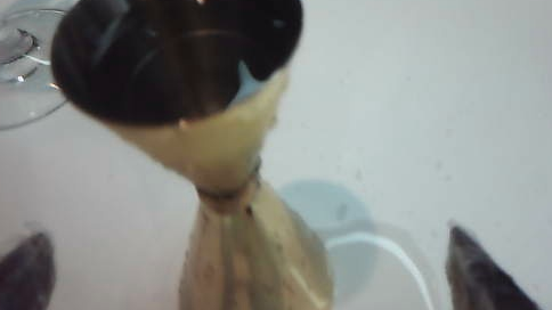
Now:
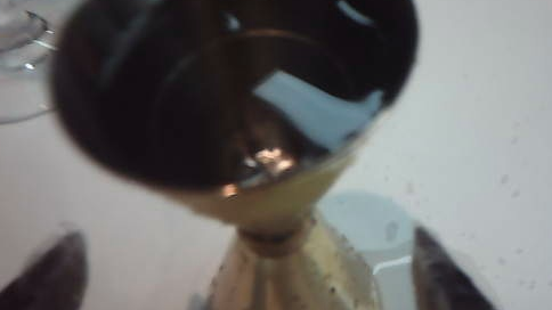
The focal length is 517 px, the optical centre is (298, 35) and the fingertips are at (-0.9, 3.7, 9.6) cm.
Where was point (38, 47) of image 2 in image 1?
[28, 61]
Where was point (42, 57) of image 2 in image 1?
[32, 70]
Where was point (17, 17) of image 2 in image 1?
[10, 34]
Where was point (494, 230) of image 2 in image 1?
[429, 209]
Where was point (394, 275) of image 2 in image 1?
[344, 250]
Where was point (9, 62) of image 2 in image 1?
[3, 75]
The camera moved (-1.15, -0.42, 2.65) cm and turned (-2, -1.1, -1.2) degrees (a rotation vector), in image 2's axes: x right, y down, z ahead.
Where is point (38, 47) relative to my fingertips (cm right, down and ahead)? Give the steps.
In image 1: (28, 61)
Lens distortion: small
Without the rotation = (28, 61) rotated by (2, 1.1, 1.2) degrees = (40, 37)
Parallax in y = 37 − 47 = -10 px
Pixels from centre = 37 − 35 = 2 px
Depth = (focal length × move down − pixels from centre × move ahead) ÷ parallax = (517 × (-0.42) − 2 × 2.65) ÷ (-10) = (-217.14 − 5.3) ÷ (-10) = -222.44 ÷ (-10) = 22.2 cm
Right of the camera = (x − centre x) × depth ÷ focal length = (38 − 298) × 22.2 ÷ 517 = -11.2 cm
Down from the camera = (y − centre y) × depth ÷ focal length = (47 − 35) × 22.2 ÷ 517 = 0.5 cm
Offset = (right, down, depth) − fingertips = (-11.2, 0.5, 22.2) − (-0.9, 3.7, 9.6) = (-10.3, -3.2, 12.6) cm
Is that point where the fingertips would close? no
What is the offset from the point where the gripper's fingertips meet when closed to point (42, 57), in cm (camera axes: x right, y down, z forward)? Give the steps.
In image 1: (32, 70)
Lens distortion: small
Without the rotation = (32, 70) rotated by (2, 1.1, 1.2) degrees = (44, 46)
Parallax in y = 46 − 57 = -11 px
Pixels from centre = 46 − 35 = 11 px
Depth = (focal length × move down − pixels from centre × move ahead) ÷ parallax = (517 × (-0.42) − 11 × 2.65) ÷ (-11) = (-217.14 − 29.15) ÷ (-11) = -246.29 ÷ (-11) = 22.4 cm
Right of the camera = (x − centre x) × depth ÷ focal length = (42 − 298) × 22.4 ÷ 517 = -11.1 cm
Down from the camera = (y − centre y) × depth ÷ focal length = (57 − 35) × 22.4 ÷ 517 = 1.0 cm
Offset = (right, down, depth) − fingertips = (-11.1, 1.0, 22.4) − (-0.9, 3.7, 9.6) = (-10.2, -2.7, 12.8) cm
Is that point where the fingertips would close? no
